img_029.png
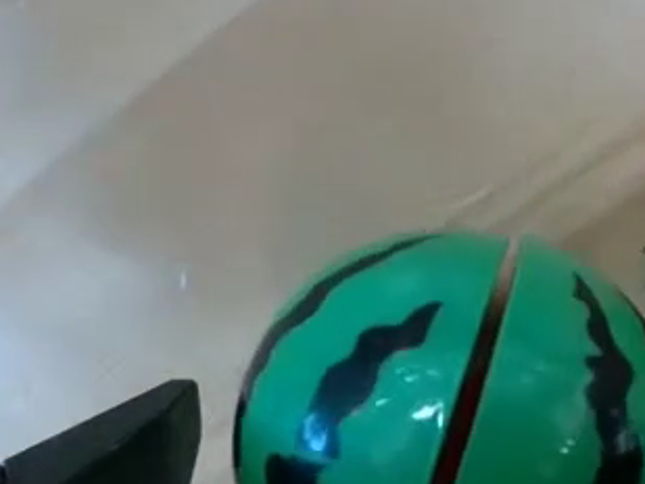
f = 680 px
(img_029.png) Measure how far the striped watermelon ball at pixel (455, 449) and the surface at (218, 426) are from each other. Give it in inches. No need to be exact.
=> 3 in.
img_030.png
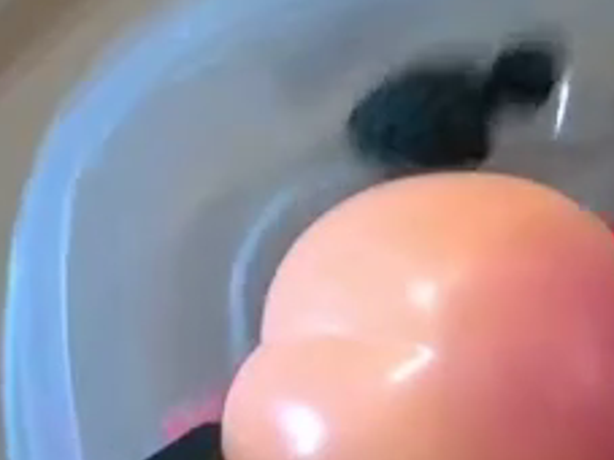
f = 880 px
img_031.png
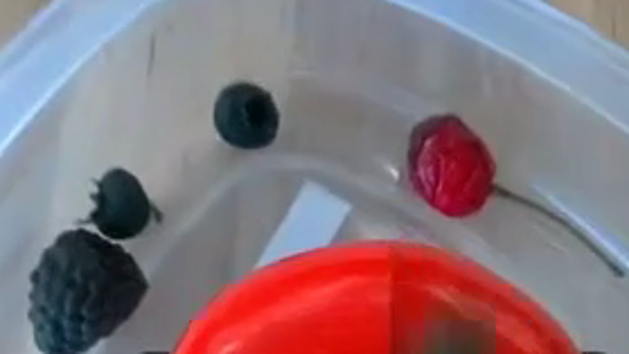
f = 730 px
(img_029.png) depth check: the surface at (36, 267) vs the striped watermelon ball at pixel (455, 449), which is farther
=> The surface at (36, 267).
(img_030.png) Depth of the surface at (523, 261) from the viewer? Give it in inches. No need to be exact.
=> 3 in.
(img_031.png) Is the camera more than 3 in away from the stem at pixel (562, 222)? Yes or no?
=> Yes.
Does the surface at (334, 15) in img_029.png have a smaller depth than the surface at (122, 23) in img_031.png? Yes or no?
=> Yes.
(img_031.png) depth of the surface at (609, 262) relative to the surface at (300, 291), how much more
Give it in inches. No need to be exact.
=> 3 in.
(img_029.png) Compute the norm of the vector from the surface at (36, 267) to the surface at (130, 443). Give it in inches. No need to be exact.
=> 2 in.
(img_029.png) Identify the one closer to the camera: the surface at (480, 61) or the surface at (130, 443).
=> The surface at (130, 443).
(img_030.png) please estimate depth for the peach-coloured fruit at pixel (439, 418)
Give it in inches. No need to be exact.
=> 3 in.
